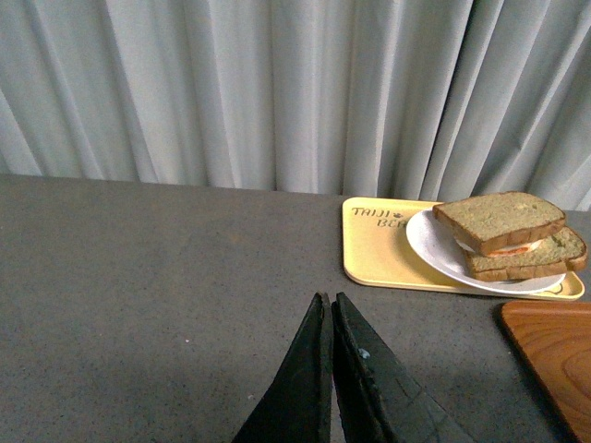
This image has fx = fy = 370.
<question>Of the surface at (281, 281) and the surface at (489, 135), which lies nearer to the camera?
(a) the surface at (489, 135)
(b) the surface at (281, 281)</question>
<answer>(b)</answer>
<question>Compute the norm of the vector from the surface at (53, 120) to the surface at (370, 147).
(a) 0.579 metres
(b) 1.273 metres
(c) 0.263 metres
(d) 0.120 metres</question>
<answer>(a)</answer>
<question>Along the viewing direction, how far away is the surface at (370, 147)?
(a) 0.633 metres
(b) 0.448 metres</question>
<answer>(a)</answer>
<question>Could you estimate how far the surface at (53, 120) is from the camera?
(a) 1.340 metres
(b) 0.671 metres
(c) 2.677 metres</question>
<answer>(b)</answer>
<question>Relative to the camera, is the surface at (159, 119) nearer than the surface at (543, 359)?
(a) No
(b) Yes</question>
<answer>(a)</answer>
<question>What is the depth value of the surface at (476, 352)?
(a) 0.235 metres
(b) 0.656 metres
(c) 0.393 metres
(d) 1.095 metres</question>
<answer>(c)</answer>
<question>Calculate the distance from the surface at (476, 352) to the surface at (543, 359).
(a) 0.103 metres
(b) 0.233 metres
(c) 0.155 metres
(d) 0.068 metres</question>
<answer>(d)</answer>
